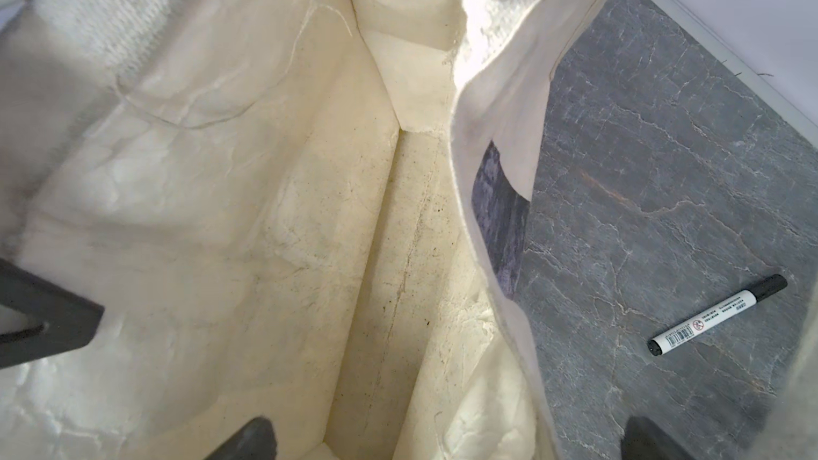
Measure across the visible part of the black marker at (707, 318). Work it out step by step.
True size ≈ 13.9 cm
Edge pixels: (649, 350), (784, 278)
Size in pixels = √((784 − 649)² + (350 − 278)²) = 153 px
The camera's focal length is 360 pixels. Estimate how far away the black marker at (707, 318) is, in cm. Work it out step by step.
Distance from the camera = focal length × true size ÷ size in pixels = 360 × 13.9 ÷ 153 = 32.7 cm
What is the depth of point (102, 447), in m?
0.160
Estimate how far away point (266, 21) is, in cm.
15.5
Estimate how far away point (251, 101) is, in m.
0.169
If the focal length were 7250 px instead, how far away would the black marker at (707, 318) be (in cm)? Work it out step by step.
Distance from the camera = focal length × true size ÷ size in pixels = 7250 × 13.9 ÷ 153 = 658.7 cm
